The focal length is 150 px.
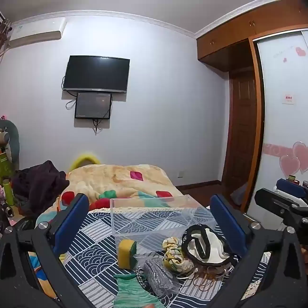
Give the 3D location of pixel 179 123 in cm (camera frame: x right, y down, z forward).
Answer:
(33.8, -40.7, 190.5)

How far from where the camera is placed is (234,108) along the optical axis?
6.682ft

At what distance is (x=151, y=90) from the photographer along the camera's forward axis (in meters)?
1.67

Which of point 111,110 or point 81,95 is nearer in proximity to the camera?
point 81,95

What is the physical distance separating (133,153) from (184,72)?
1.32 meters

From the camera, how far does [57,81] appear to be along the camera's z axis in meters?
1.22

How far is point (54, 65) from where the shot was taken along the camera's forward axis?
1153mm

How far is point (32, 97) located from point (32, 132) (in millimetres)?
412

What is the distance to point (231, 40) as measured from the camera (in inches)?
46.23

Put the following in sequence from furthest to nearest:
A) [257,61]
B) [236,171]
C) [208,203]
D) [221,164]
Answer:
[221,164] > [236,171] > [208,203] > [257,61]

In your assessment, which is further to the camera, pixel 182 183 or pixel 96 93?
pixel 182 183

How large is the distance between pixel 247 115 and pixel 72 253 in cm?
236.0

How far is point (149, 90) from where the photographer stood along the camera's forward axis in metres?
1.66

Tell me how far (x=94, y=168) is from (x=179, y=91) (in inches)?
59.52

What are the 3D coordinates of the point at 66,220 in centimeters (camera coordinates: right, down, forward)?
(-5.5, 4.2, 7.3)

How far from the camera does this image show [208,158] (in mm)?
2236

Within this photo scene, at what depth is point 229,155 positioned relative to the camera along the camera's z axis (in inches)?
85.15
